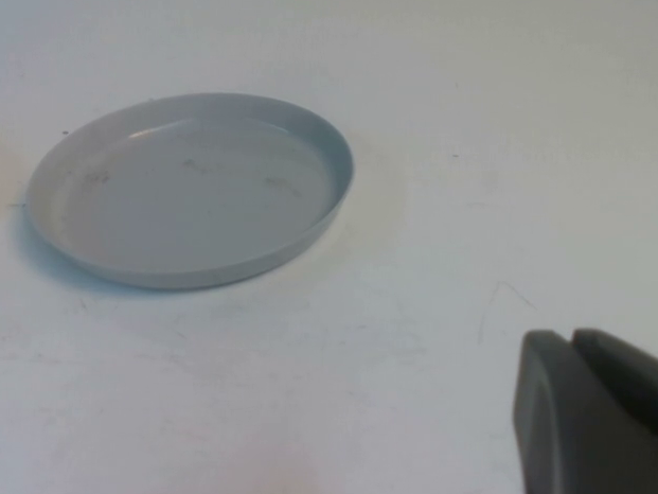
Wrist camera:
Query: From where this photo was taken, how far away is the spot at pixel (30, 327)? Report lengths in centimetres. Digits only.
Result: 31.6
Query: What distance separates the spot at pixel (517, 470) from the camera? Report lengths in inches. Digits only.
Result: 10.1
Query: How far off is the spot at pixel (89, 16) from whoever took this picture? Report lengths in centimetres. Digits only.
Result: 60.9
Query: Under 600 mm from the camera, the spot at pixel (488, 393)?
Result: Yep
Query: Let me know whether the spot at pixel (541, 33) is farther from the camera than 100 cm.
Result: Nope
